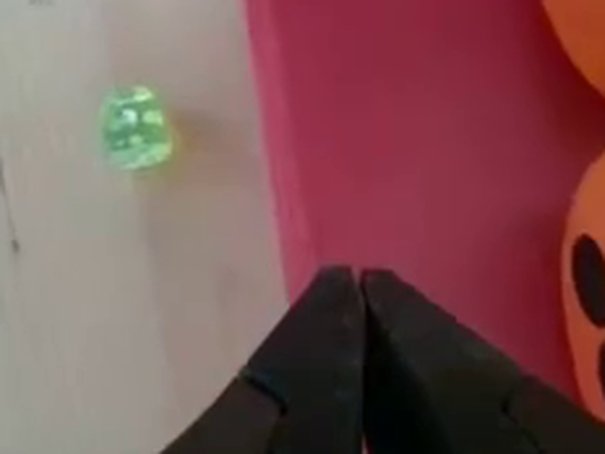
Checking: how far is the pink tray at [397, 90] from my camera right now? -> 18.6 cm
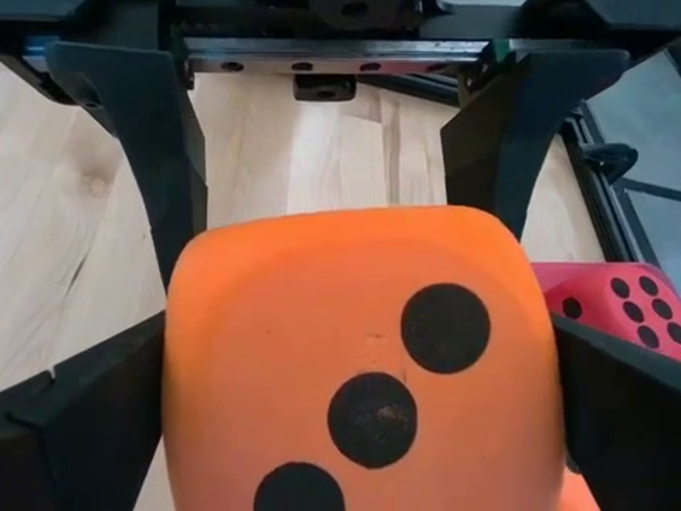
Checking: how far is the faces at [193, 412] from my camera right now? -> 8.2 cm
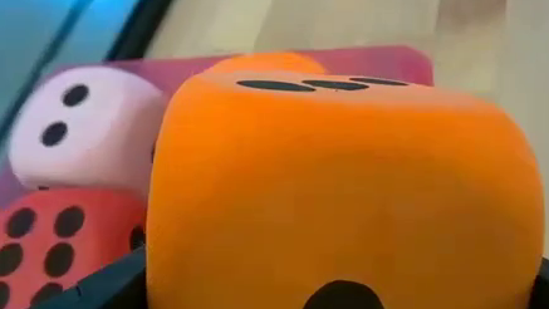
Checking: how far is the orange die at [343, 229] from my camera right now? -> 6.9 cm
